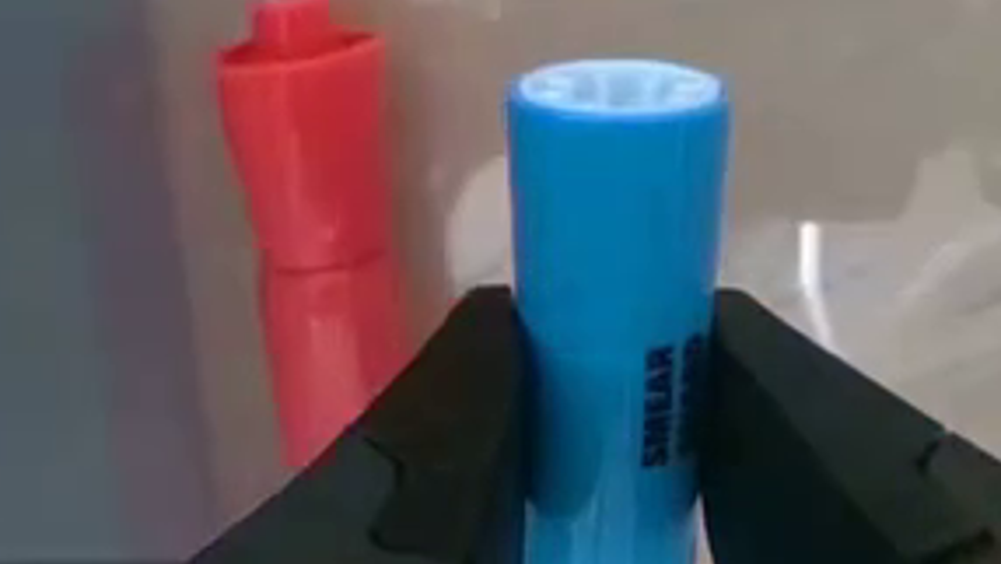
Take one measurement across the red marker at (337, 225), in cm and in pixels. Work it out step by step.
Physical size ≈ 1.4 cm
Edges: (257, 232), (390, 222)
Size in pixels = sqrt((390 - 257)^2 + (232 - 222)^2) = 133 px
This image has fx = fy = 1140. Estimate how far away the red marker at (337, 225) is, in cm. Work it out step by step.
Distance = focal length * physical size / size in pixels = 1140 * 1.4 / 133 = 12.0 cm
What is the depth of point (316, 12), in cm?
11.8
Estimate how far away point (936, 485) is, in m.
0.07
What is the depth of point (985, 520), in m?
0.06
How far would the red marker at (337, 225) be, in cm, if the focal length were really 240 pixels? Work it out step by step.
Distance = focal length * physical size / size in pixels = 240 * 1.4 / 133 = 2.5 cm
